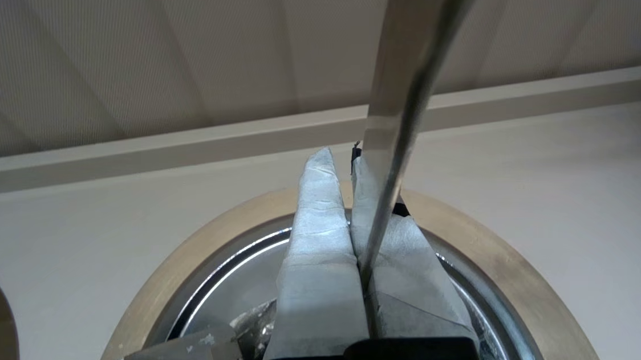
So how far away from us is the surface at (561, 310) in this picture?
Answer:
235 mm
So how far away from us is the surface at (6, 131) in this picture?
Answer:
317 mm
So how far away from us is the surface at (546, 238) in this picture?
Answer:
271 mm
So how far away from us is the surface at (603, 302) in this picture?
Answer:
245 mm
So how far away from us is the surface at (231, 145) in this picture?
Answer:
318 mm
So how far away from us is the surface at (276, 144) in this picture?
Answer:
323 mm
